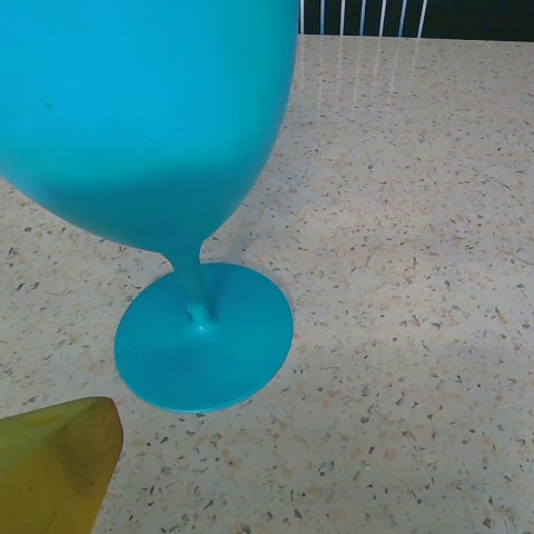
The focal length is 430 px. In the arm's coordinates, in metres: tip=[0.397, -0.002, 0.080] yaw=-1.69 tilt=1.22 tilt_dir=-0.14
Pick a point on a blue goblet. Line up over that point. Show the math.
Blue goblet: at (201, 339)
Going straight down, the gripper lands at: (323, 510)
Gap right in the picture ≈ -0.052 m
Gap up in the picture ≈ 0.062 m
Picture right, in the arm's axes = (cos(yaw), sin(yaw)) = (cos(-1.69), sin(-1.69)) = (-0.119, -0.993)
Picture up, in the arm's axes = (-sin(yaw), cos(yaw)) = (0.993, -0.119)
Move = gap right * picture right + gap up * picture up = -0.052 * (-0.119, -0.993) + 0.062 * (0.993, -0.119) = (0.068, 0.044) m
Target = tip + move = (0.397, -0.002) + (0.068, 0.044) = (0.465, 0.042) m
Distance to move = sqrt(0.068^2 + 0.044^2) = 0.081 m
Already lined up (within 0.02 m)? 0.081 >= 0.02, so no
